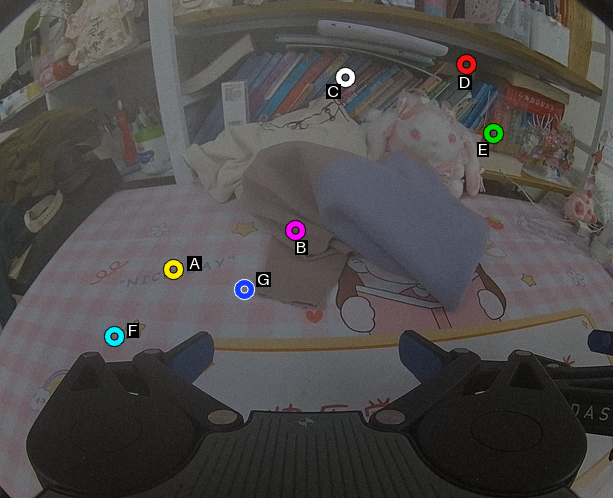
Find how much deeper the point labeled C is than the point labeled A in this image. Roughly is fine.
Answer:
Around 5 inches.
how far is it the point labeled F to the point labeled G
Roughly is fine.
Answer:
Around 6 inches.
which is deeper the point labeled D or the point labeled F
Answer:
The point labeled D.
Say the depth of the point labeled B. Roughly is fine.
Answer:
Around 13 inches.
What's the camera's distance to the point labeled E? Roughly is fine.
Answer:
Around 19 inches.
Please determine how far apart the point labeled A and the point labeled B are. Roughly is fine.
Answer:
Around 6 inches.
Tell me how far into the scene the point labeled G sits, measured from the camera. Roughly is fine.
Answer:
Around 12 inches.
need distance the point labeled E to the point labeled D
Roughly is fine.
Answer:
Around 7 inches.
